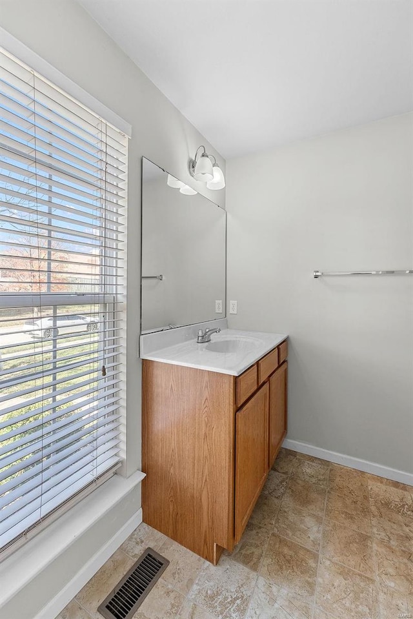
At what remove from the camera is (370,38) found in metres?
1.28

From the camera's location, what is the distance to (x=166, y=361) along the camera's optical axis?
1.39 m

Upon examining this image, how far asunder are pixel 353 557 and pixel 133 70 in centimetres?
259

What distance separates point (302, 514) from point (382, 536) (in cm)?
38

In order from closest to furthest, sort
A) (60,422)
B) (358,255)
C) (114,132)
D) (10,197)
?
(10,197), (60,422), (114,132), (358,255)

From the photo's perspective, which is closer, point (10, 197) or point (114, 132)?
point (10, 197)

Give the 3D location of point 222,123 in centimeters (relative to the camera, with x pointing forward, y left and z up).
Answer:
(190, -11, 127)

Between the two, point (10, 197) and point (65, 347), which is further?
point (65, 347)

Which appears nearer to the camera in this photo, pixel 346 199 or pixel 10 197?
pixel 10 197

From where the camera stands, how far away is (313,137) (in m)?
2.04

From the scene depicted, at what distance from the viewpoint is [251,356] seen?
1448 mm

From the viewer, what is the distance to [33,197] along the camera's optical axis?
99cm

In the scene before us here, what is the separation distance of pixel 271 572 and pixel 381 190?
223cm

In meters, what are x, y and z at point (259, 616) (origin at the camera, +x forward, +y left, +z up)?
(1.06, -0.20, -1.17)

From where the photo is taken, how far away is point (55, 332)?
1104 millimetres

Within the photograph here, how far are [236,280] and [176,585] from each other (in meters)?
1.89

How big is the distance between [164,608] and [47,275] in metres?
1.37

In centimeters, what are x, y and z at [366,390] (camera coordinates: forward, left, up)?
(192, -111, -56)

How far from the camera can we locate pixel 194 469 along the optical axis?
131cm

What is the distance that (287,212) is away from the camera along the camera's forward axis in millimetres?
2143

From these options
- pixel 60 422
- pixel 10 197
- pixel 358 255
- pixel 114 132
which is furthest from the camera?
pixel 358 255

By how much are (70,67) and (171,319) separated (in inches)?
49.2

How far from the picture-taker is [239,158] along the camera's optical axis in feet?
7.63
